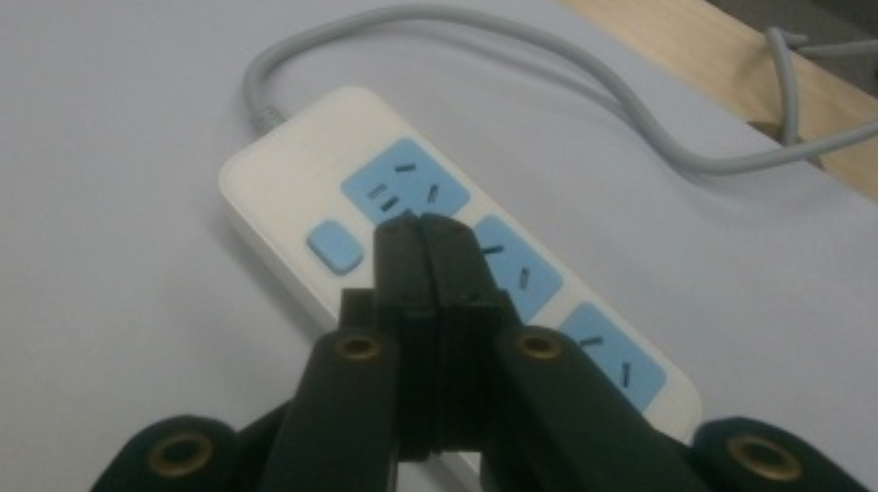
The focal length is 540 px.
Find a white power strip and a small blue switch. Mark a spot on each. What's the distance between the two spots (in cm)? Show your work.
White power strip: at (341, 167), depth ≈ 19.0 cm
Small blue switch: at (337, 247), depth ≈ 17.5 cm
Offset in the image plane ≈ 2.7 cm
Depth offset = 19.0 - 17.5 = 1.5 cm
Total distance = √(offset in the image plane² + depth offset²) = √(2.7² + 1.5²) = 3.1 cm
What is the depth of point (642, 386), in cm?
16.4
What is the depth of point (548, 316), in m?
0.171
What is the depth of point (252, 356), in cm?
18.6
